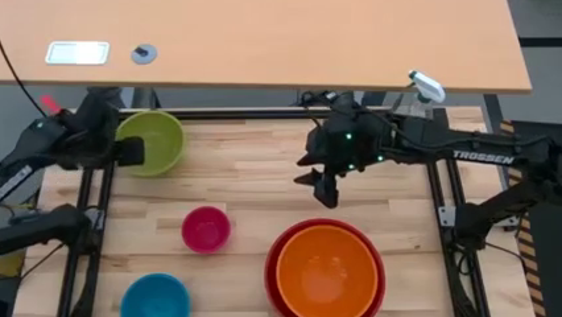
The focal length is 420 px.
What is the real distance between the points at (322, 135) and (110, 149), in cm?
45.2
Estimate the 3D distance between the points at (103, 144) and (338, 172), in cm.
48.2
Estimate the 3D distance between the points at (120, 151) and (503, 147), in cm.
72.0
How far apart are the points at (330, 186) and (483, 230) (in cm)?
37.6
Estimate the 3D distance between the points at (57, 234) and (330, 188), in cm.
57.7
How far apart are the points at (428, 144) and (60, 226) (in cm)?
73.7
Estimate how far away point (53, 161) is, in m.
0.74
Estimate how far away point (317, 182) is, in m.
0.77
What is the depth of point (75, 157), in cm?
79.2
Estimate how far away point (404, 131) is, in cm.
69.0
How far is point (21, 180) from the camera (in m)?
0.71
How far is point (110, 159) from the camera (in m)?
0.90
